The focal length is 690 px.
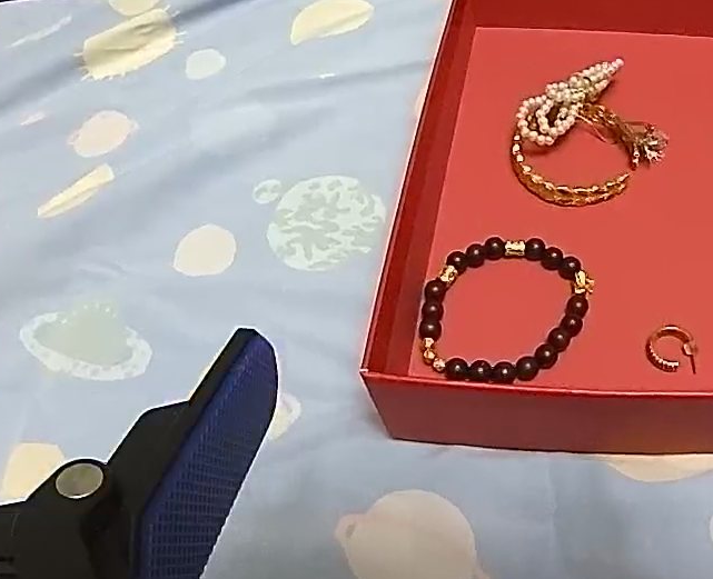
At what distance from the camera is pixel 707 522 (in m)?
0.191

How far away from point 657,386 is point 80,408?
219mm

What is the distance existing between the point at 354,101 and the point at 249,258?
101 millimetres

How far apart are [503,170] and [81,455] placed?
214 mm

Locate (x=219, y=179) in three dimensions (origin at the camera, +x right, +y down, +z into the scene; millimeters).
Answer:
(-65, -50, 320)

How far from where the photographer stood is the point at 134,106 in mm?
369

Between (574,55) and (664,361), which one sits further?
(574,55)

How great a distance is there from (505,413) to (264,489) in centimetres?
8.9

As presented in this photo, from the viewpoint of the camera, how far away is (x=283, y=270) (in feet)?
0.935

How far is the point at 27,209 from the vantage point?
0.335 meters

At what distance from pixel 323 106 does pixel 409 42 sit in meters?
0.066

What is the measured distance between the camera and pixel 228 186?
1.044 ft

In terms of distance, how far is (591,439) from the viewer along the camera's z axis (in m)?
0.203

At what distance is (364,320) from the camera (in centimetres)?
26.4

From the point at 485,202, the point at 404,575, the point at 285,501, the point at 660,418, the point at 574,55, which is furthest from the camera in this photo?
the point at 574,55

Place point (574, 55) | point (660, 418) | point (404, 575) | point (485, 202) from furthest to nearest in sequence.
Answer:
1. point (574, 55)
2. point (485, 202)
3. point (404, 575)
4. point (660, 418)

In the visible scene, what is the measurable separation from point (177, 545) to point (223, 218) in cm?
23.5

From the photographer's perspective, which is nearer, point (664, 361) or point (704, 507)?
point (704, 507)

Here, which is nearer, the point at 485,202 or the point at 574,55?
the point at 485,202

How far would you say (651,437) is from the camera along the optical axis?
0.647ft

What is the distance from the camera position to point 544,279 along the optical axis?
0.834 feet

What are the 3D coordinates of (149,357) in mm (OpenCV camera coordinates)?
(-84, 29, 272)

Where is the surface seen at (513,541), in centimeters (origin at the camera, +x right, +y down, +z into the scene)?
(4.5, 8.1, 20.5)
